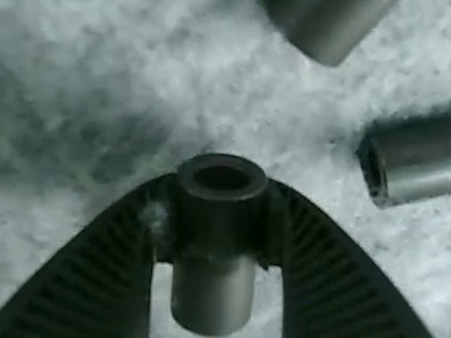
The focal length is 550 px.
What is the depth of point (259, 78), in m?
0.118
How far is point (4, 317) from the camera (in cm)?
7.9
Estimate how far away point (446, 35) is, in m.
0.121
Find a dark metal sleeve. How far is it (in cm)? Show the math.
Location: (417, 160)
Endpoints: (434, 118), (449, 193)
Size in pixels = √((449 - 434)² + (193 - 118)²) = 76 px
True size ≈ 1.8 cm
Distance from the camera = focal length × true size / size in pixels = 550 × 1.8 / 76 = 13.0 cm
